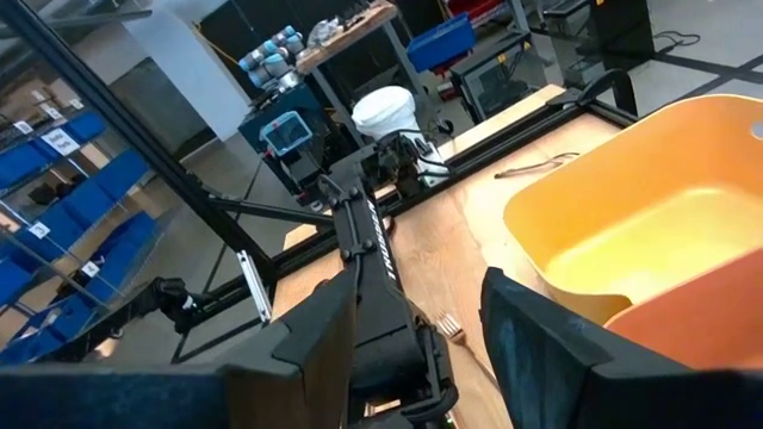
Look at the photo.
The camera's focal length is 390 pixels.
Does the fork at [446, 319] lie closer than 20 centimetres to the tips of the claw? No
